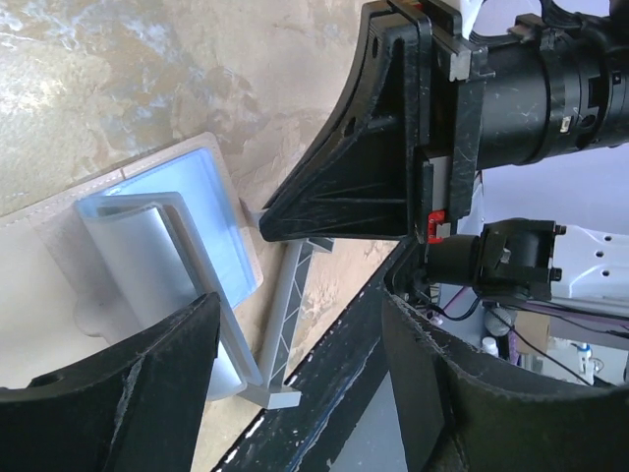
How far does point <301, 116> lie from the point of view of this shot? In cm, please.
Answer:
Roughly 28 cm from the viewpoint.
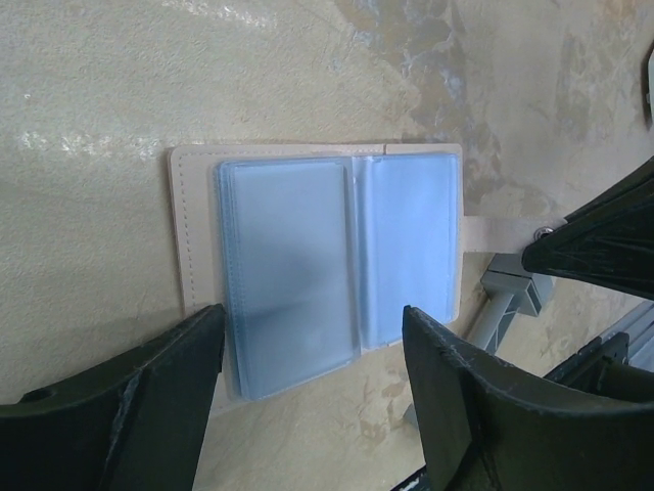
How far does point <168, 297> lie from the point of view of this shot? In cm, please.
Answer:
Roughly 14 cm from the viewpoint.
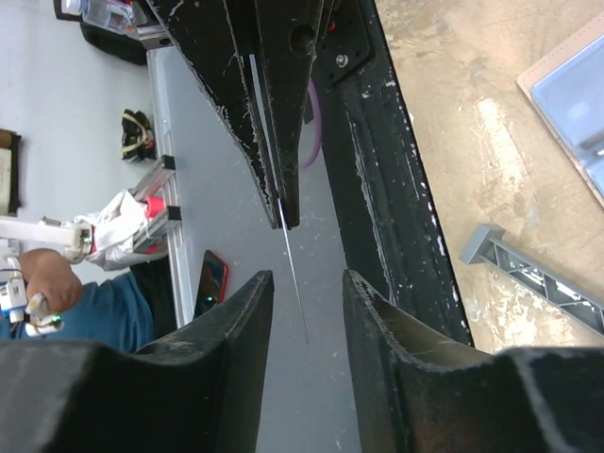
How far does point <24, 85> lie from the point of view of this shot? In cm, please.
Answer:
Roughly 212 cm from the viewpoint.
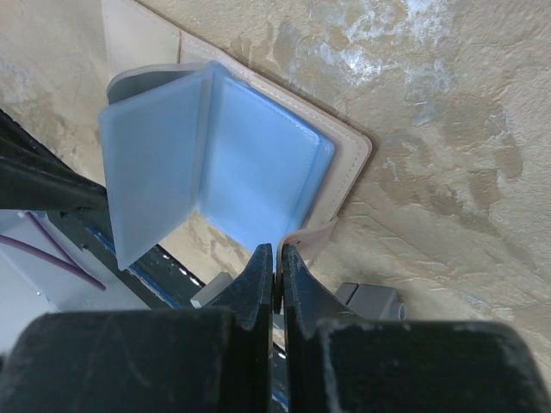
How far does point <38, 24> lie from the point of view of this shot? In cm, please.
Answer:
Roughly 22 cm from the viewpoint.
